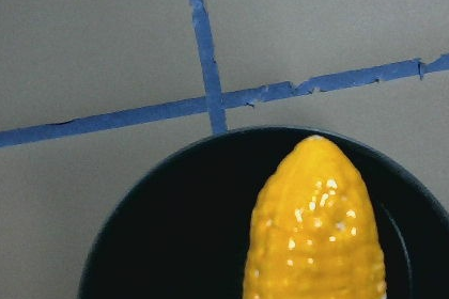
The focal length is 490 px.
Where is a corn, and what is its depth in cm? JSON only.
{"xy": [313, 278], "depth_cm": 18.6}
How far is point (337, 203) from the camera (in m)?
0.193
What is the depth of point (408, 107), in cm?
29.9
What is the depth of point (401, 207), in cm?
27.6
